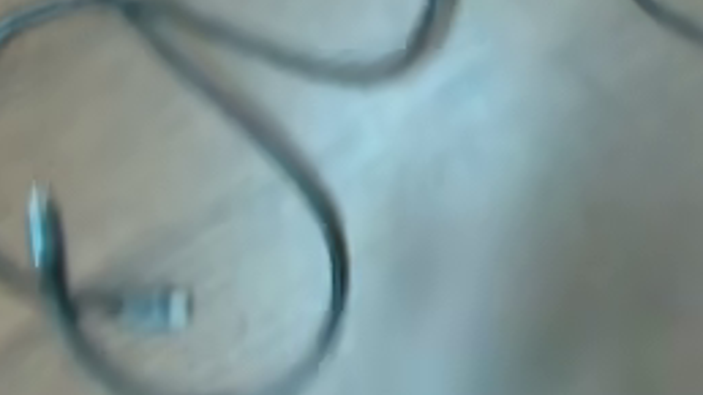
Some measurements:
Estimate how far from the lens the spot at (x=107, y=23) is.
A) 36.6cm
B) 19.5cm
A

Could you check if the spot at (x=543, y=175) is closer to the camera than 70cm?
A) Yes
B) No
A

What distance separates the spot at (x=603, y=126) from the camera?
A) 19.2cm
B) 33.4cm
B

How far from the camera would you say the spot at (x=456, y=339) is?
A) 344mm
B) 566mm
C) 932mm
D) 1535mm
A

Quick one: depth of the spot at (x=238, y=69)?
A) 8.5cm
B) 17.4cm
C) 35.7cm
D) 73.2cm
C

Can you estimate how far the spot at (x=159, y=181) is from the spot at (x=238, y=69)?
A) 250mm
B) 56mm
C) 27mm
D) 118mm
B

